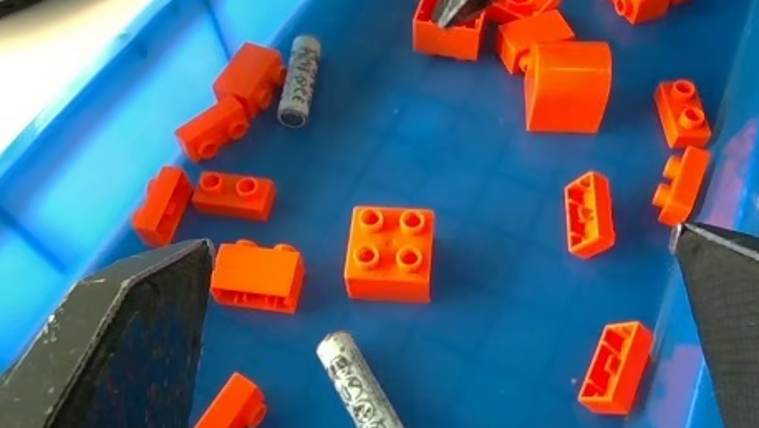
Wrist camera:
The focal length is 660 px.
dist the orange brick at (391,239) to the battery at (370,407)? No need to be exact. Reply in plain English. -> The direct distance between the orange brick at (391,239) and the battery at (370,407) works out to 6 centimeters.
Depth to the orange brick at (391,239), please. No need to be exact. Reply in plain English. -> Along the camera's viewing axis, the orange brick at (391,239) is 23 centimeters out.
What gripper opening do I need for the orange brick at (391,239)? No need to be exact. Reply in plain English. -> The real-world width of the orange brick at (391,239) is close to 3 centimeters.
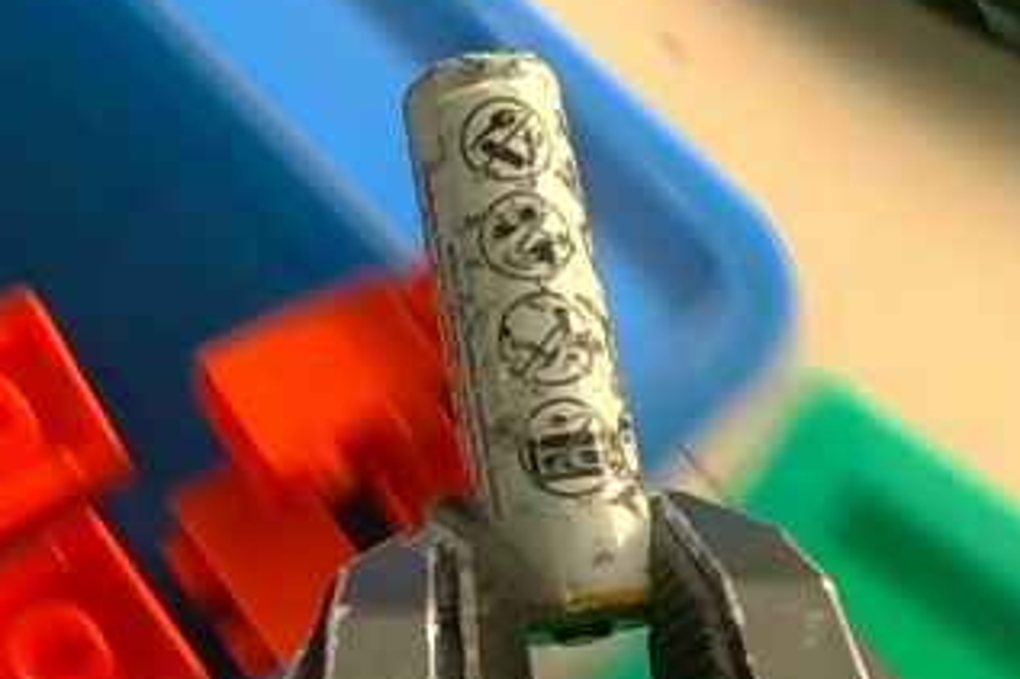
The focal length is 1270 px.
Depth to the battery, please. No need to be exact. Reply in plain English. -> Along the camera's viewing axis, the battery is 9 centimeters out.
